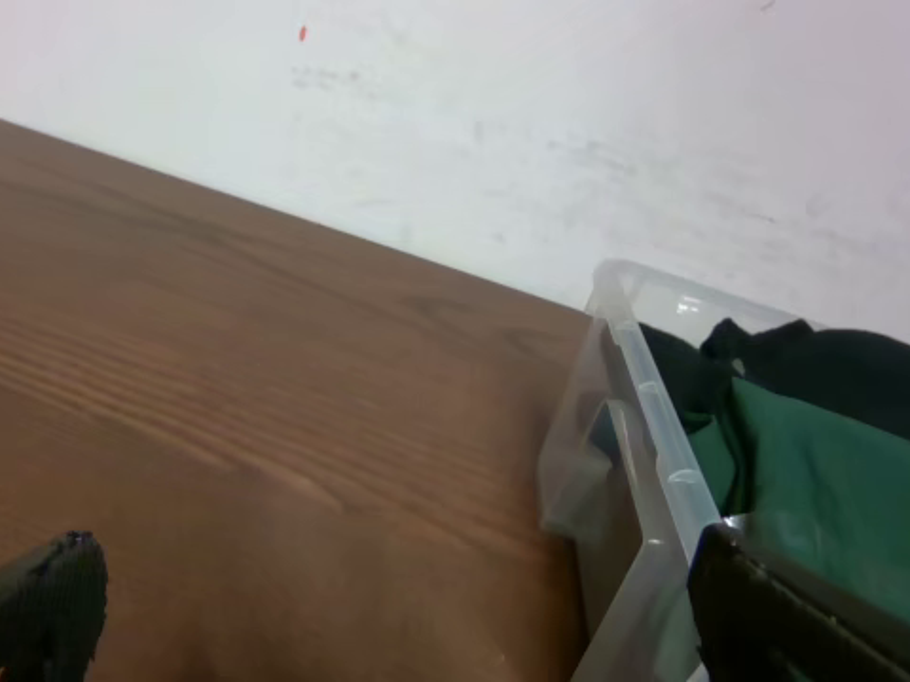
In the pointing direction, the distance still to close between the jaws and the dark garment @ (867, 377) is 18.7 centimeters.
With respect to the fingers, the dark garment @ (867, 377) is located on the right.
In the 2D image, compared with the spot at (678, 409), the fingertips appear lower.
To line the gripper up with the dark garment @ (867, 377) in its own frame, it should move 23.4 centimeters to the right and 7.3 centimeters down.
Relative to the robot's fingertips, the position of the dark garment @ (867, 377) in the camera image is higher.
